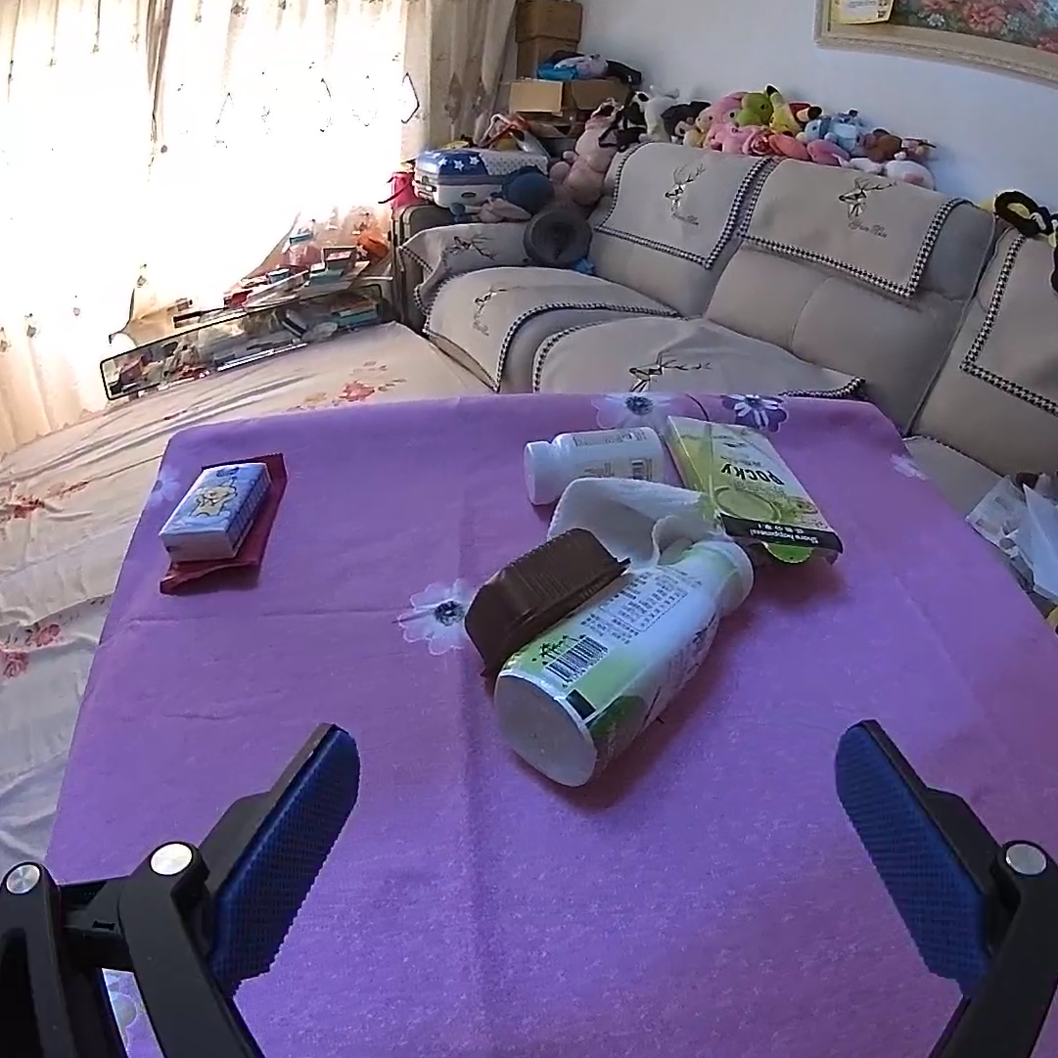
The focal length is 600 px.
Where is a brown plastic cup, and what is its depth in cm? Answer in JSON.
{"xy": [542, 595], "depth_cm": 23.7}
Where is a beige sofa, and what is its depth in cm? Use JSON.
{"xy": [792, 306], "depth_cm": 140.6}
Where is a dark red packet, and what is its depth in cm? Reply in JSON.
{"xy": [242, 561], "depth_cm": 32.2}
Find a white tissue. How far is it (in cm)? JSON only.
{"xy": [625, 512], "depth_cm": 33.0}
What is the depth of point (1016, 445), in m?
1.01
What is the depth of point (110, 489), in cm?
129.7
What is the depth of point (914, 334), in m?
1.18
